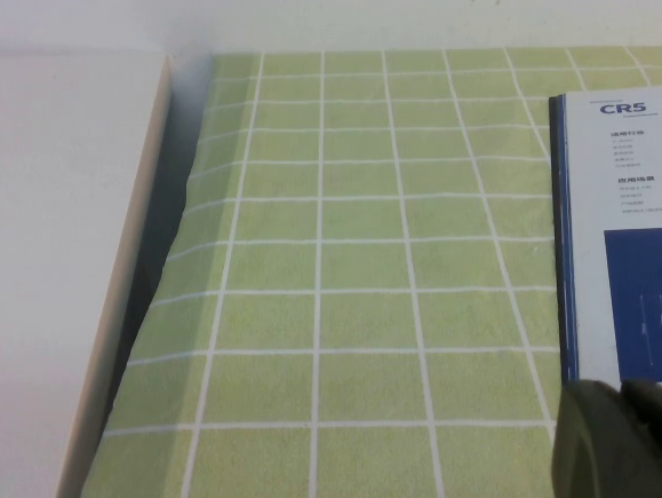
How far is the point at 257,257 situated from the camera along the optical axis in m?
0.357

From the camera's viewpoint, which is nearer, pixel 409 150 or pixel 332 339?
pixel 332 339

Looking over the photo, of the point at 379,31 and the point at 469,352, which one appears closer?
the point at 469,352

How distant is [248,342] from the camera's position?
1.010 feet

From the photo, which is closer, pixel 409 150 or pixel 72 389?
pixel 72 389

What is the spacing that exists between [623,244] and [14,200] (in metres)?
0.350

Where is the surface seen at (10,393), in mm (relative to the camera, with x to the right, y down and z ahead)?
(-139, 63, 303)

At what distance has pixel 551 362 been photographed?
11.75 inches

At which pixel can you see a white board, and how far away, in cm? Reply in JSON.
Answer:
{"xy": [58, 259], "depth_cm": 37.5}

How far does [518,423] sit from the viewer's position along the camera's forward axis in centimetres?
27.3

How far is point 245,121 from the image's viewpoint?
47.9cm

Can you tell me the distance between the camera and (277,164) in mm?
432

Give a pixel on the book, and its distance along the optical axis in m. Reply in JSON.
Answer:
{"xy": [647, 224], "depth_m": 0.383}

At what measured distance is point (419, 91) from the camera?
513 mm

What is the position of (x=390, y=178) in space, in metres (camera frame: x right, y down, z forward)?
(0.036, -0.043, 0.419)

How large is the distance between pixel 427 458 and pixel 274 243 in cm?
15.0

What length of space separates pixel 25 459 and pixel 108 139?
0.257 m

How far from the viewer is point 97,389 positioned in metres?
0.317

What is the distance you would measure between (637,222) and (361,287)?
0.165 metres
